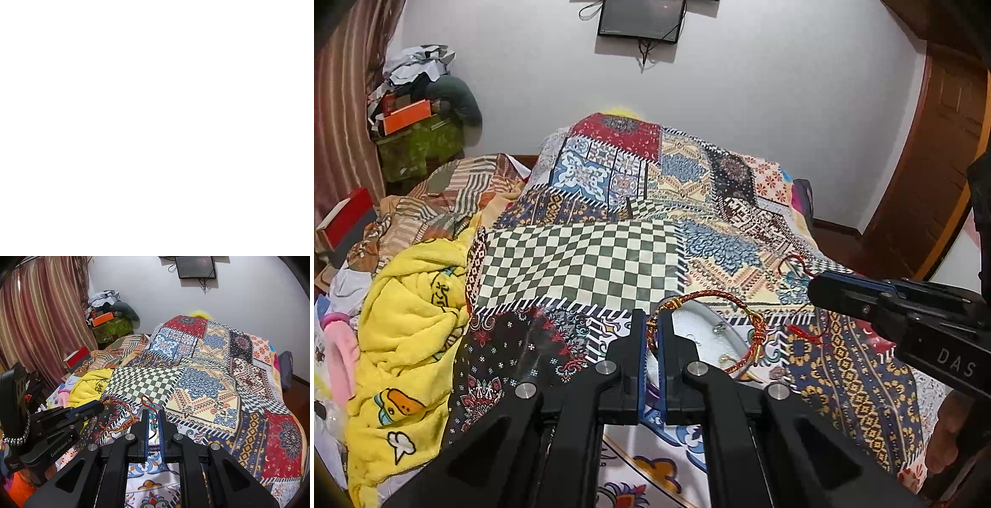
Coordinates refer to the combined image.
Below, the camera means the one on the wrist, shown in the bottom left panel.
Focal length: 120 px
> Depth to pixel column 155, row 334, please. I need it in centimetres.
The depth is 61.5cm.
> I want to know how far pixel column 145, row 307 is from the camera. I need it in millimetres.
The depth is 1381mm.
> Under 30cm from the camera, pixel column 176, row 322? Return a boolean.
false
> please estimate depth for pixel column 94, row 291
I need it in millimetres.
Maybe 1449mm.
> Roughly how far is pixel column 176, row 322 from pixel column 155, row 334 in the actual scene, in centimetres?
It comes to 15.2cm.
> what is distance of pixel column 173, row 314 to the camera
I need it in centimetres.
128.8cm.
